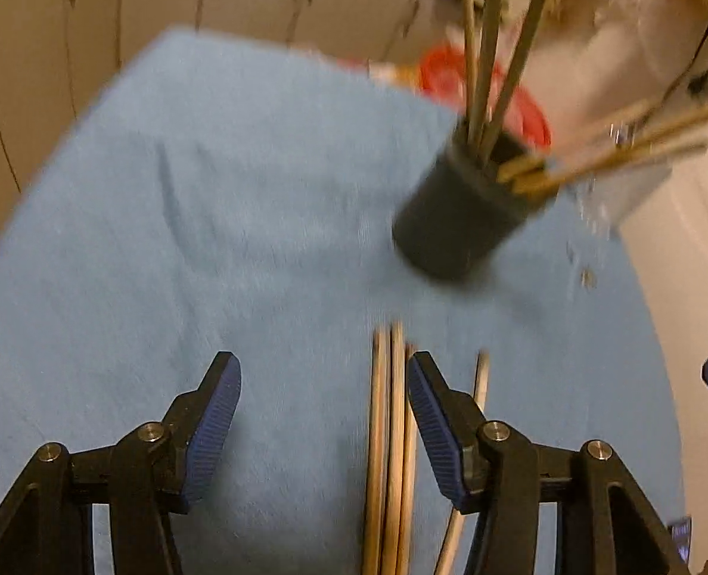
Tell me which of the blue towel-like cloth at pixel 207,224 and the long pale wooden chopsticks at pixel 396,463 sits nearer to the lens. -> the long pale wooden chopsticks
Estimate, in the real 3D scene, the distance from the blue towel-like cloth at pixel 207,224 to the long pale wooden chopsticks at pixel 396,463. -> 18.3 centimeters
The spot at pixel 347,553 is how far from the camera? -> 15.4 centimeters
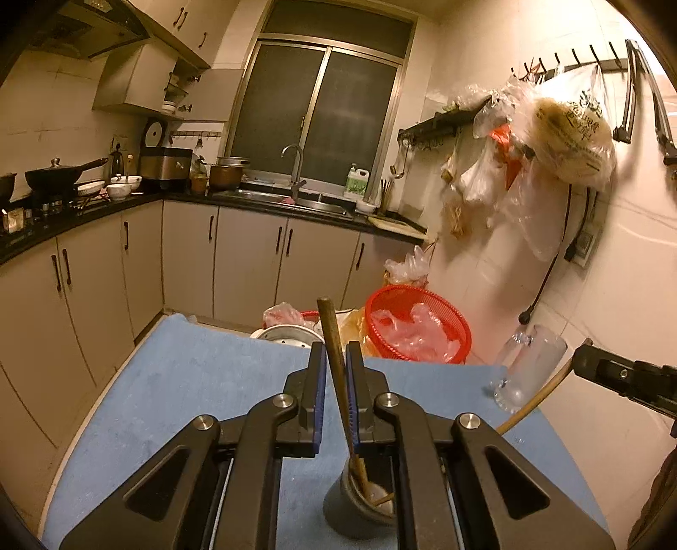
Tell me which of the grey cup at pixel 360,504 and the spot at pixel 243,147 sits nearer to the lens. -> the grey cup at pixel 360,504
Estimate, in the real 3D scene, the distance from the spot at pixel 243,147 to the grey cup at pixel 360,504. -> 198.0 centimeters
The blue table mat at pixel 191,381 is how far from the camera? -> 27.8 centimeters
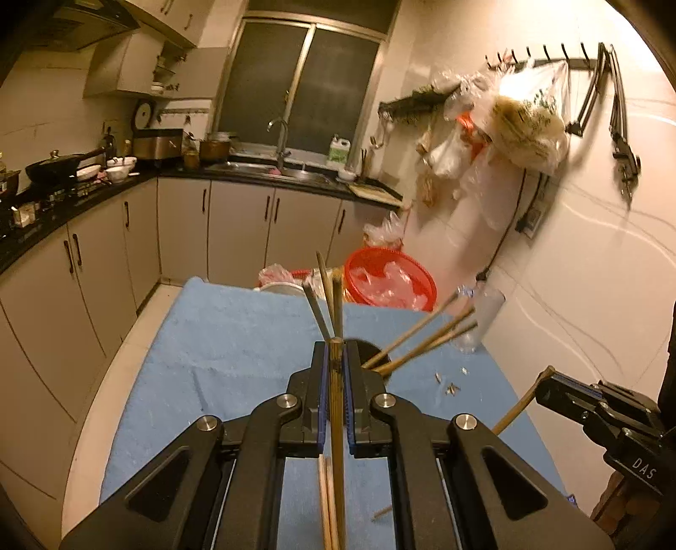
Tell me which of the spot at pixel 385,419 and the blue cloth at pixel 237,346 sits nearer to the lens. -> the spot at pixel 385,419
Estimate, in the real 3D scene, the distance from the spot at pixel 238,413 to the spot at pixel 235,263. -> 133.3 centimeters
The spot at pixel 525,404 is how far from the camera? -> 11.3 centimeters
